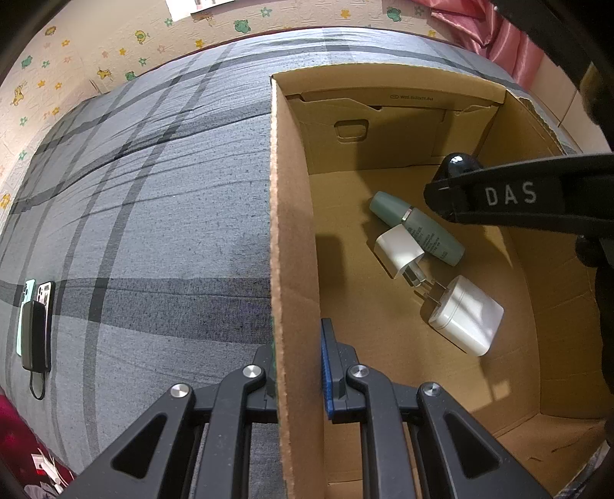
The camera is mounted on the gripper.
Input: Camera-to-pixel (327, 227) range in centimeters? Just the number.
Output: 20.1
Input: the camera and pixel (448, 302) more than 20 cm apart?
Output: no
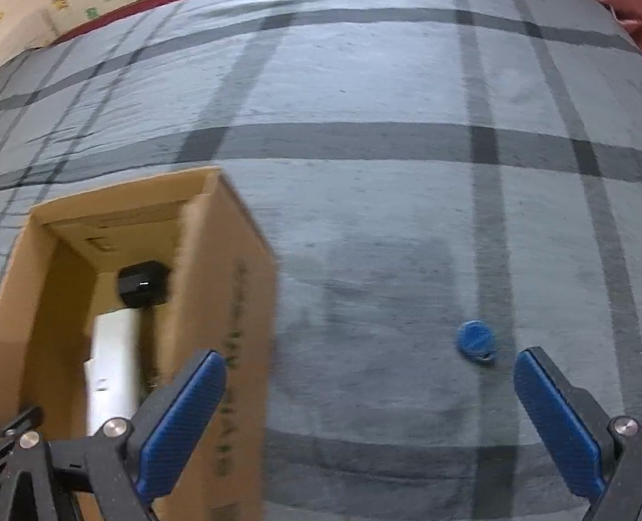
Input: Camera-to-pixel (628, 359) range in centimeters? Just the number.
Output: 19.1
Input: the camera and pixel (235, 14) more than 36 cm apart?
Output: yes
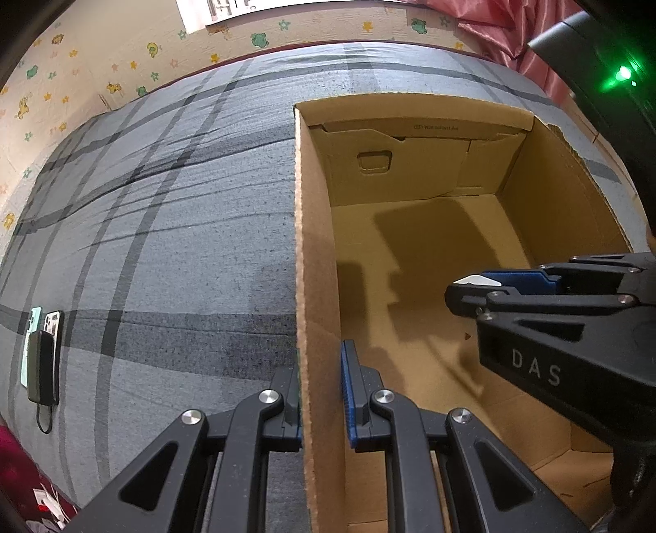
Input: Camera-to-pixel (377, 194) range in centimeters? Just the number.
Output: 22.8
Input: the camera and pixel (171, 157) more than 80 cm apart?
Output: no
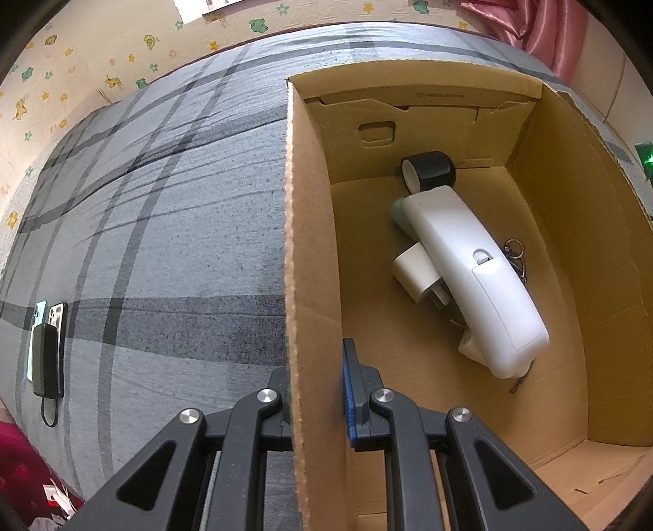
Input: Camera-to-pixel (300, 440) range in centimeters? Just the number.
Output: 5.7
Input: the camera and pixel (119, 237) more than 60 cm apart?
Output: no
